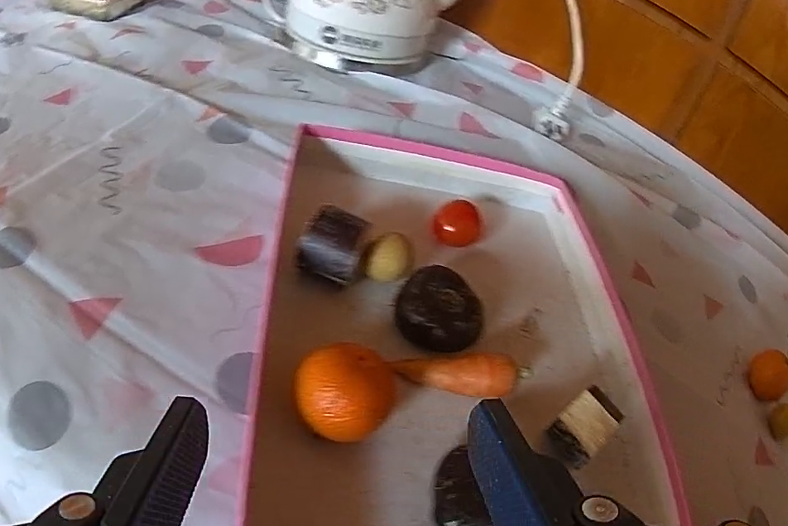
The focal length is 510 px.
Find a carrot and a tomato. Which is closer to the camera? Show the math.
Carrot: pixel (461, 372), depth ≈ 21.5 cm
Tomato: pixel (457, 223), depth ≈ 27.8 cm
Comparison: 21.5 < 27.8
Closer: carrot
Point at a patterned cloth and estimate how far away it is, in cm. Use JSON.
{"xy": [26, 192], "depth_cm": 25.8}
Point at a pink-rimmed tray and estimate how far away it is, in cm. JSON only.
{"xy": [615, 316], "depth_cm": 24.7}
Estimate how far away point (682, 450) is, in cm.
22.7
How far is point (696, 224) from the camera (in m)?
0.37
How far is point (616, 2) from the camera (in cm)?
41.7
